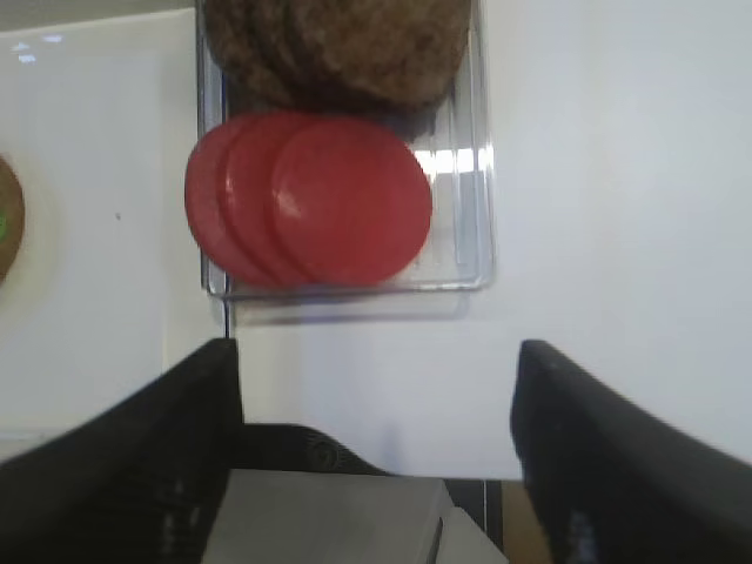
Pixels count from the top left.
horizontal and vertical fingertip correction for the brown patty located at (395, 52): 9 mm right; 61 mm up
TCP approach offset of the brown patty located at (395, 52): 177 mm
